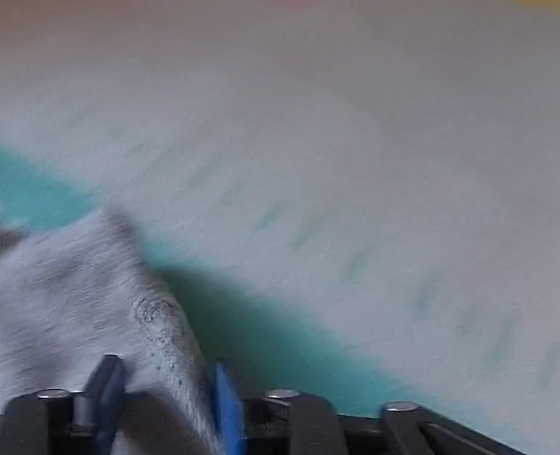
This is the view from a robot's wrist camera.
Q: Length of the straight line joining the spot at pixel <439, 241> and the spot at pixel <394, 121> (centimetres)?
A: I'd say 7.2 centimetres.
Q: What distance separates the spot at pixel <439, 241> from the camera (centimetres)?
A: I'd say 21.1 centimetres.
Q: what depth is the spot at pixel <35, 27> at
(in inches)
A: Depth: 14.1 inches.
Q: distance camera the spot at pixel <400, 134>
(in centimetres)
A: Roughly 25.0 centimetres.
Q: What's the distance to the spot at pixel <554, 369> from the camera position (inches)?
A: The camera is 6.7 inches from the spot at pixel <554, 369>.
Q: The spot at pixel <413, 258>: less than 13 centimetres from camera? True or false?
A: False
